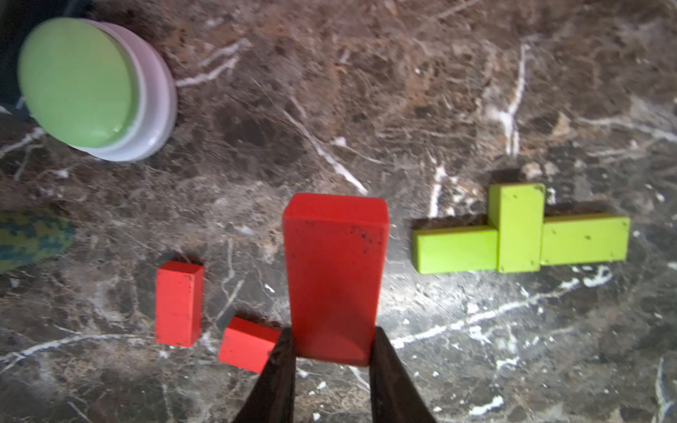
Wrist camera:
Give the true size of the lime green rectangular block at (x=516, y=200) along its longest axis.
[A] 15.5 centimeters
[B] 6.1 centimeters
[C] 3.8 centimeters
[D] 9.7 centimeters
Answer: B
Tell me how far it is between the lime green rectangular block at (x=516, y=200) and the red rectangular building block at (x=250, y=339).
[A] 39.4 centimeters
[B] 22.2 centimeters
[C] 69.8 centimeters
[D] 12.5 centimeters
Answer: B
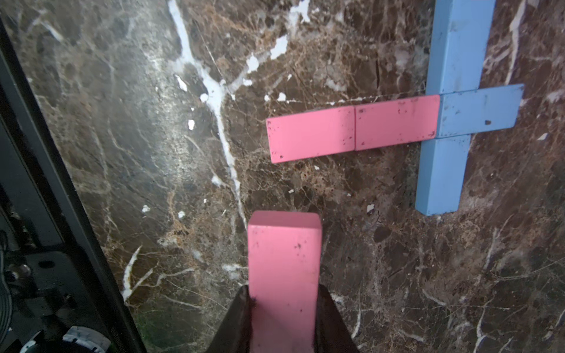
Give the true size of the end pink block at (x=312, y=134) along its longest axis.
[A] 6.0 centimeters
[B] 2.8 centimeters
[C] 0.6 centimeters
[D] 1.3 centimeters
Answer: A
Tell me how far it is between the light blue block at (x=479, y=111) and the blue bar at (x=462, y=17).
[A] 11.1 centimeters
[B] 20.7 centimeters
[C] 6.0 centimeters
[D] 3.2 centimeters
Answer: C
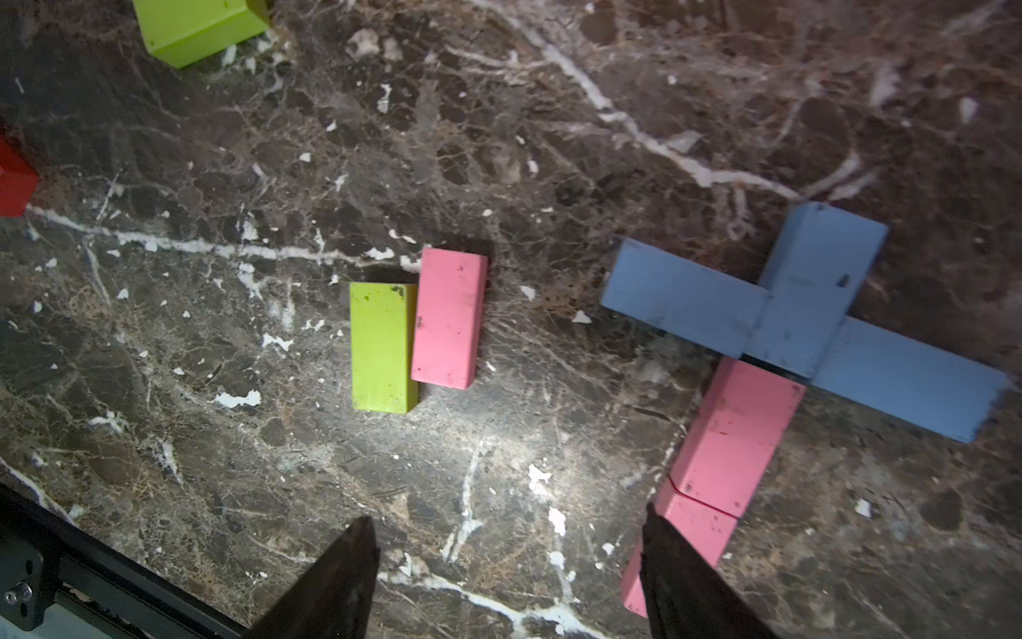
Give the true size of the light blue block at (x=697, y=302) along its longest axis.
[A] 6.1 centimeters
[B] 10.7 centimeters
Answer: A
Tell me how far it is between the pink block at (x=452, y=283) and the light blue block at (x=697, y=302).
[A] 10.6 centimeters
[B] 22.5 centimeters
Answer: A
